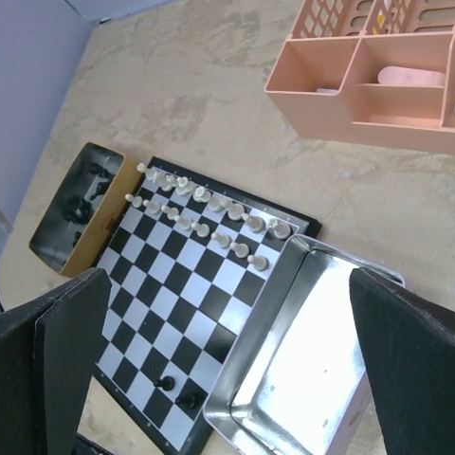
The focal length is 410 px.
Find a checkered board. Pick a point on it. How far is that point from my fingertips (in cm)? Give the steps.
Where the fingertips would meet: pixel (227, 276), depth: about 15.0 cm
Checkered board: pixel (184, 293), depth: about 47.2 cm
Ahead = object depth - fingertip depth = 47.2 - 15.0 = 32.2 cm
Right of the fingertips: about -5.3 cm
Down from the fingertips: about 5.2 cm
Total distance = sqrt(ahead^2 + right^2 + down^2) = sqrt(32.2^2 + (-5.3)^2 + 5.2^2) = 33.0 cm
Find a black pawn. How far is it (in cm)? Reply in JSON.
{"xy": [164, 383], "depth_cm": 43.7}
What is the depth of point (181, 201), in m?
0.525
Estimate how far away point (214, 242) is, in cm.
47.3
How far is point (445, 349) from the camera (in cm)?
8.3
